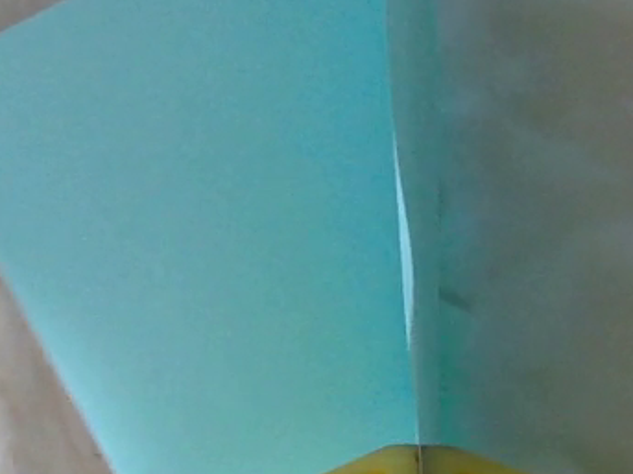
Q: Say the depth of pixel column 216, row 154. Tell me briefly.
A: 4.2 inches from the camera.
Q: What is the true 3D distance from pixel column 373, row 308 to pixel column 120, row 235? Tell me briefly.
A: They're about 1.8 inches apart.
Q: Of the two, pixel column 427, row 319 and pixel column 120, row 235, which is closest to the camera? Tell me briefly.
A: Pretty sure it's pixel column 427, row 319.
